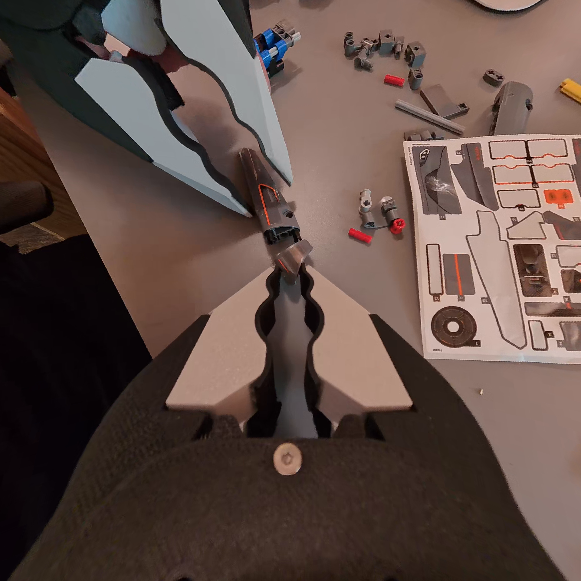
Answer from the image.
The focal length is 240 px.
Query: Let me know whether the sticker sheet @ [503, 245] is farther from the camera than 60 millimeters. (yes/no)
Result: yes
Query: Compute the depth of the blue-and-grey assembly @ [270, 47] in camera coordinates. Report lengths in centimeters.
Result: The blue-and-grey assembly @ [270, 47] sits about 20.2 centimeters away.
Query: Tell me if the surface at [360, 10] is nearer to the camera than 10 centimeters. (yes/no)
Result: no
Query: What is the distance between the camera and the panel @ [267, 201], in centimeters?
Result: 16.5 centimeters, roughly.
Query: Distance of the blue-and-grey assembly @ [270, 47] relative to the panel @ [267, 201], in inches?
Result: It's about 5.7 inches.
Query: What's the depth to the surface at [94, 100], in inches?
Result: I'd say 4.5 inches.
